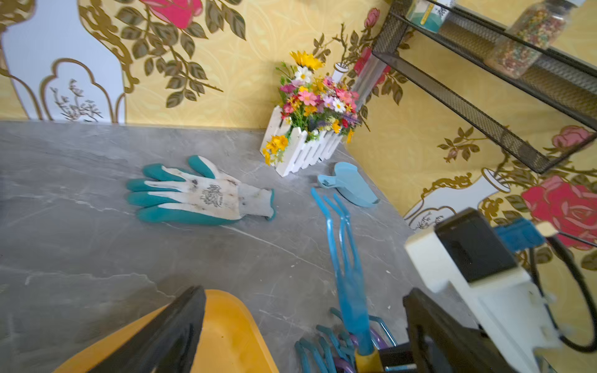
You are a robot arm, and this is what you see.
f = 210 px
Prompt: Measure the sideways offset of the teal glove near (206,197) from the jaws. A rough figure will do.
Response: Left: 15 centimetres

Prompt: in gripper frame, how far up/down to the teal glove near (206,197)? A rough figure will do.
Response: Down: 9 centimetres

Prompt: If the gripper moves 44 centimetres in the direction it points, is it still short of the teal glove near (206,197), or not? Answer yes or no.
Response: No

